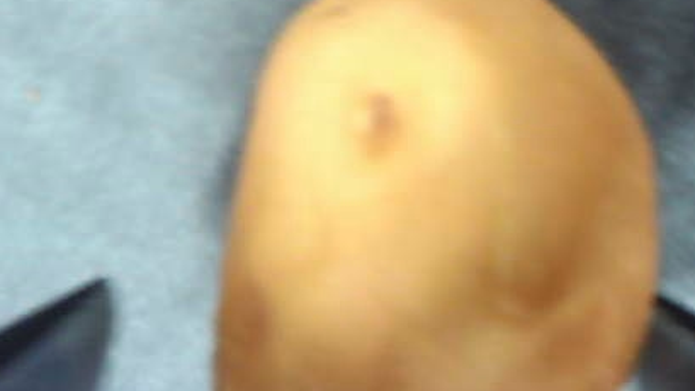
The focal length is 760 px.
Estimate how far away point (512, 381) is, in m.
0.090
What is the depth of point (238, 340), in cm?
10.3
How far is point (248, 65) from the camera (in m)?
0.138
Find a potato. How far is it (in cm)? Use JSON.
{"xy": [440, 260], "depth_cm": 8.9}
